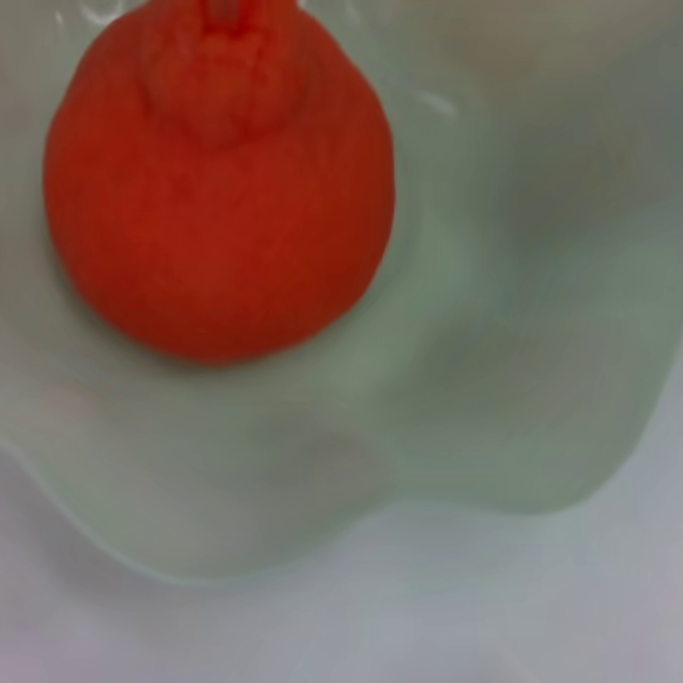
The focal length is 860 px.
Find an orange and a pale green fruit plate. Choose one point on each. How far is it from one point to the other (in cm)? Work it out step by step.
Orange: at (216, 185), depth ~ 16.9 cm
Pale green fruit plate: at (542, 384), depth ~ 19.0 cm
Offset in the image plane ~ 8.0 cm
Depth offset = 19.0 - 16.9 = 2.1 cm
Total distance = sqrt(offset in the image plane**2 + depth offset**2) = sqrt(8.0**2 + 2.1**2) = 8.3 cm
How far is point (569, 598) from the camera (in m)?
0.21
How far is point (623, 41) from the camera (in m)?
0.22
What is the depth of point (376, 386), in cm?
21.4
